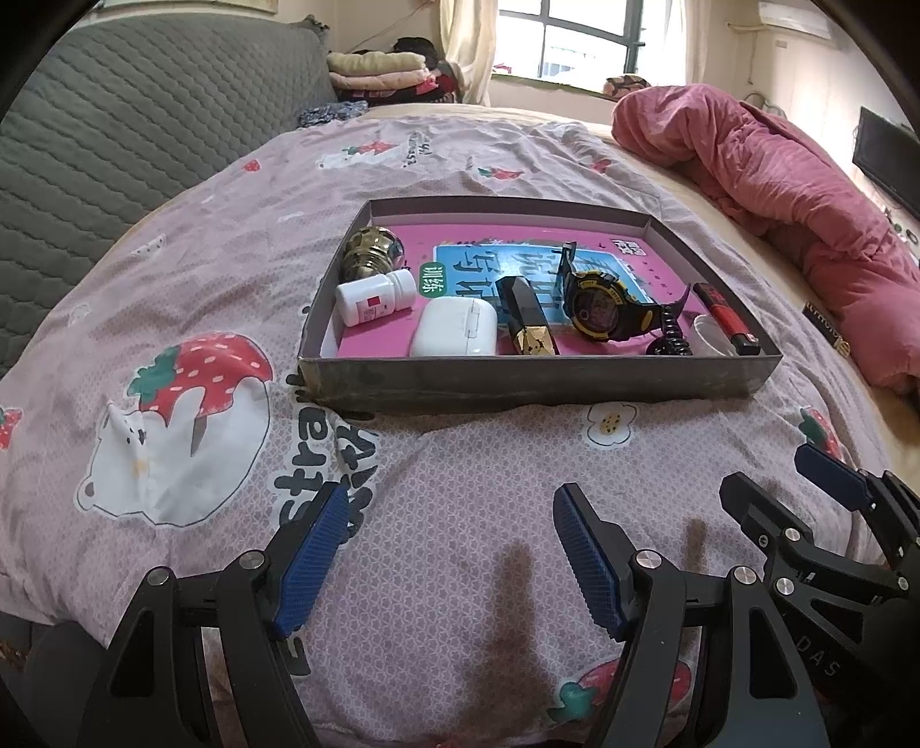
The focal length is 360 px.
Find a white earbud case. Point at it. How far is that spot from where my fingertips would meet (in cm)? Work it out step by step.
Where the fingertips would meet: pixel (453, 487), depth ~ 13.1 cm
White earbud case: pixel (455, 325), depth ~ 18.4 cm
Forward = object depth - fingertip depth = 18.4 - 13.1 = 5.3 cm
Right of the fingertips ~ 0.1 cm
Down from the fingertips ~ -7.1 cm
Straight-line distance = sqrt(forward**2 + right**2 + down**2) = sqrt(5.3**2 + 0.1**2 + (-7.1)**2) = 8.9 cm
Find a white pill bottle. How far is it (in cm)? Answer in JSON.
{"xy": [374, 300], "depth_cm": 20.2}
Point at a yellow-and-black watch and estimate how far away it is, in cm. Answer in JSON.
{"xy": [604, 302], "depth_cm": 18.7}
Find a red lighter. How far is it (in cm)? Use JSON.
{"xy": [728, 317], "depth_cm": 19.1}
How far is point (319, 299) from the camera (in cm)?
19.2
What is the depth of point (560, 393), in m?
0.175
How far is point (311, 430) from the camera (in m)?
0.164
